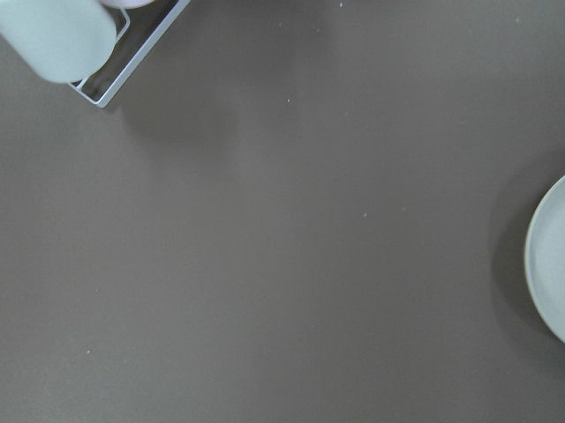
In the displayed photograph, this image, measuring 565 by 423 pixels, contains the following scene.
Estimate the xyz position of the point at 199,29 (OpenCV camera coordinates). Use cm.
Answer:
(-8.5, -18.9, 41.9)

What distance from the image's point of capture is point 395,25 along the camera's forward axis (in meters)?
0.419

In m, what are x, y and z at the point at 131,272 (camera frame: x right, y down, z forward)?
(-0.153, 0.059, 0.413)

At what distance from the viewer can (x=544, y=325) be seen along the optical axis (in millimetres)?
413

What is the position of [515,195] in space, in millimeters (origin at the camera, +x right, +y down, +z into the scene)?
(235, -19, 416)

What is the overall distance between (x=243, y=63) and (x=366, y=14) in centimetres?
13.6

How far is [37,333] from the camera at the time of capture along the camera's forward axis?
41.1 cm

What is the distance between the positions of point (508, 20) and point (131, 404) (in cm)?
54.7

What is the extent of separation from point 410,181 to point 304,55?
168 mm

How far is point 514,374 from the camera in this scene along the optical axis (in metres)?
0.411

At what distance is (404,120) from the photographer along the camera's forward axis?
41.7 centimetres

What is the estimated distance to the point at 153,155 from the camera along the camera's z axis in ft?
1.365

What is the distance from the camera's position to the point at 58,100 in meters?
0.417

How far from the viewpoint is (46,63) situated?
0.310 meters

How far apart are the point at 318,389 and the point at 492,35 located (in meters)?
0.401

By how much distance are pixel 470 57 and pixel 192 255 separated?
0.348m

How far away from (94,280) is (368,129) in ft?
1.036

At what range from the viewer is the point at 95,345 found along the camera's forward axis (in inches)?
16.18
